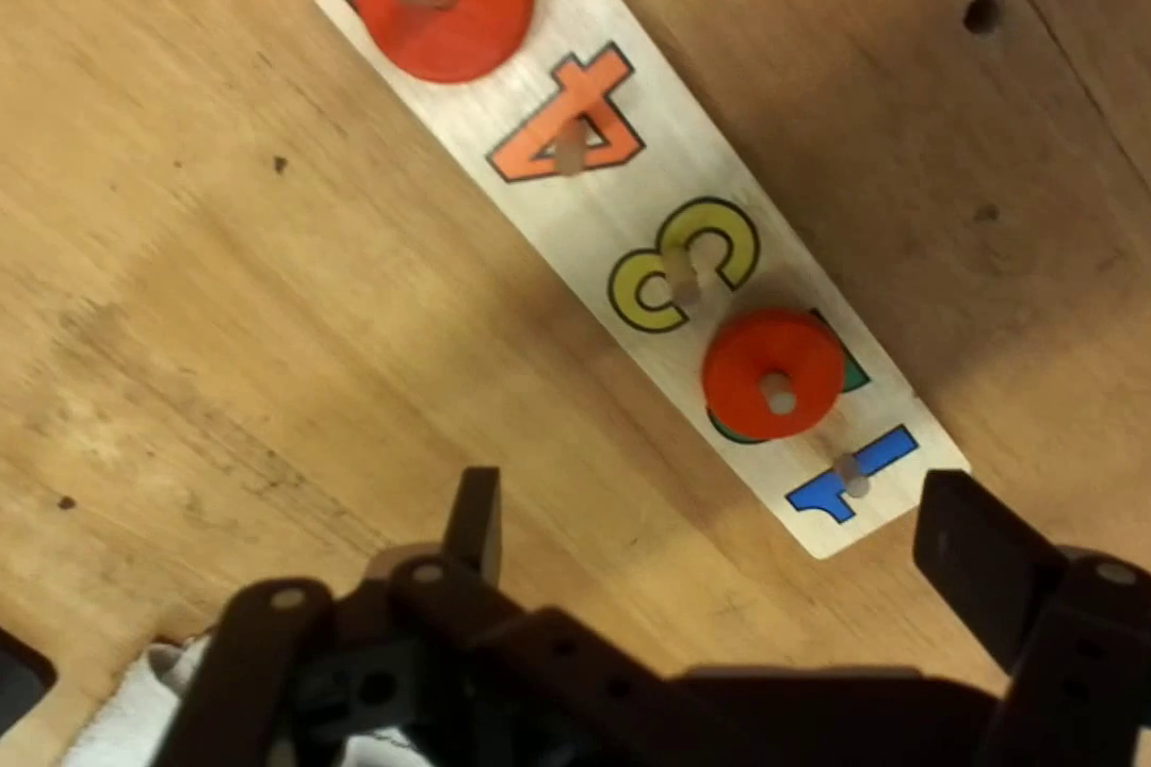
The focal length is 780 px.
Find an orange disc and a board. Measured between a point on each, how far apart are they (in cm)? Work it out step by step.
Orange disc: at (772, 342), depth ≈ 21.0 cm
Board: at (663, 190), depth ≈ 20.5 cm
Difference across the image ≈ 5.0 cm
Depth difference = 21.0 - 20.5 = 0.5 cm
Straight-line distance = √(difference across the image² + depth difference²) = √(5.0² + 0.5²) = 5.0 cm
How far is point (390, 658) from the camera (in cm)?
11.2
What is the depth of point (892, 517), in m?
0.246
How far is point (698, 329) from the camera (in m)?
0.221
